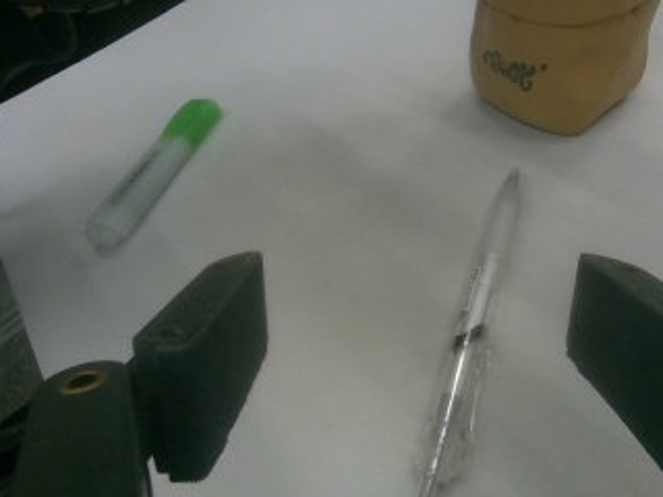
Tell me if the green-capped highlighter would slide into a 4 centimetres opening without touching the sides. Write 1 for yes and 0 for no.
1

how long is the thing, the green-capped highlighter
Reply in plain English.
I'd put the green-capped highlighter at 12.1 centimetres.

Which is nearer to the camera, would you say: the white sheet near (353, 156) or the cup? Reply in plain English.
The cup, I think.

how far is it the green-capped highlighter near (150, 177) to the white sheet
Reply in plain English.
Approximately 12.3 centimetres.

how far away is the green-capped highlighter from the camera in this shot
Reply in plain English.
Roughly 26.7 centimetres.

